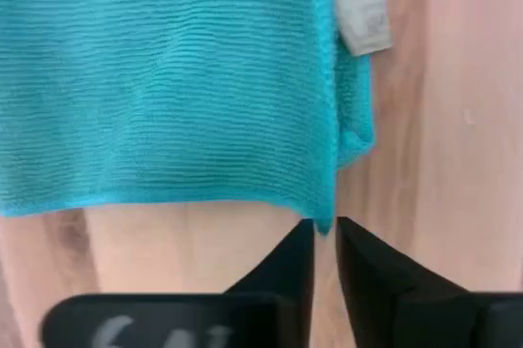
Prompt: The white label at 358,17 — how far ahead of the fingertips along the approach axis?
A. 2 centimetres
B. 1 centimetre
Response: A

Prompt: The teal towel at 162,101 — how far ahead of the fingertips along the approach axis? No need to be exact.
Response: 2 centimetres

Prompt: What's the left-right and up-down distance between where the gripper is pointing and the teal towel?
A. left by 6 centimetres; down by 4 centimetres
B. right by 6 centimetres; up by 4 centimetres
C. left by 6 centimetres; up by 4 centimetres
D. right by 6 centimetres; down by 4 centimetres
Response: C

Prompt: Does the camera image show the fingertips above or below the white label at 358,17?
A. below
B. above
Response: A

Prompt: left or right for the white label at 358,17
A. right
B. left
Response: A

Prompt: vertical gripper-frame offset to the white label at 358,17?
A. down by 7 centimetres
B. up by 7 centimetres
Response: B

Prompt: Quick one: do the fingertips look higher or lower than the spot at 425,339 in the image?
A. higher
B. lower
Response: A

